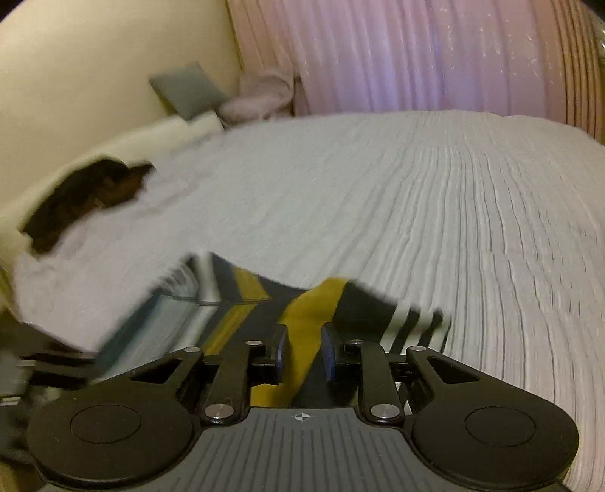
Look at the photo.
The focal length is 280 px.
Looking through the camera, the spot at column 256, row 475 is about 0.04 m away.
The spot at column 212, row 473 appears at a camera distance of 0.04 m.
The depth of the spot at column 341, row 464 is 0.04 m.
The spot at column 332, row 478 sits 0.04 m from the camera.
The depth at the spot at column 290, row 454 is 0.05 m.
From where the picture was taken, the spot at column 352, row 473 is about 0.04 m away.
In camera coordinates, the spot at column 281, row 447 has a depth of 0.05 m.
